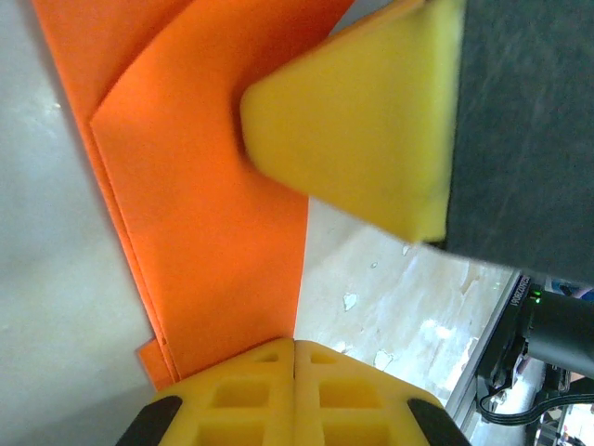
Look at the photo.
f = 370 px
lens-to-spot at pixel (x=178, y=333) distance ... 7cm
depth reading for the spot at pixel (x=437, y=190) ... 5cm
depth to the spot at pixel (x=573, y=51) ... 4cm
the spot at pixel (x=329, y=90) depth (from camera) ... 5cm
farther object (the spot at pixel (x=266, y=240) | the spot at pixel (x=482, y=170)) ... the spot at pixel (x=266, y=240)
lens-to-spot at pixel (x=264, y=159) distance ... 7cm
